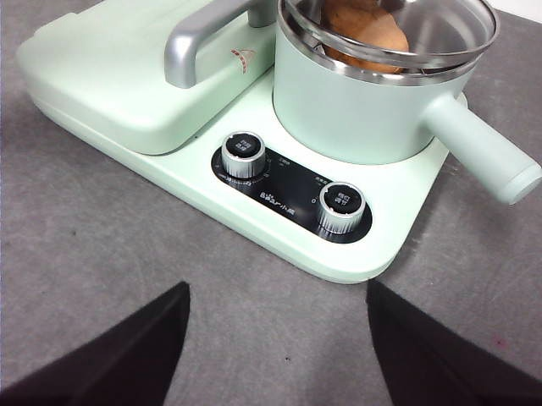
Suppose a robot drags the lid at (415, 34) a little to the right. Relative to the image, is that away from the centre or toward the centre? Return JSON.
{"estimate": "away from the centre"}
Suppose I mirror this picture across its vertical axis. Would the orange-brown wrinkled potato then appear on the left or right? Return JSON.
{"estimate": "left"}
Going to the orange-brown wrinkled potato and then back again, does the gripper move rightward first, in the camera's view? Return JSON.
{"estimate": "yes"}
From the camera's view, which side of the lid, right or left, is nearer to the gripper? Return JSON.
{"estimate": "left"}
